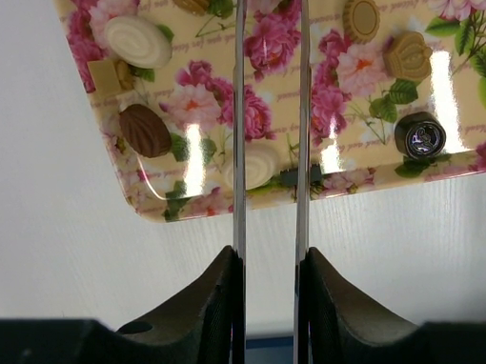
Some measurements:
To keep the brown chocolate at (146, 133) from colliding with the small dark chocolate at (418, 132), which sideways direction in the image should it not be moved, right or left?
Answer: right
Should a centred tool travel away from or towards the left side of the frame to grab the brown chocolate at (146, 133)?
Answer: towards
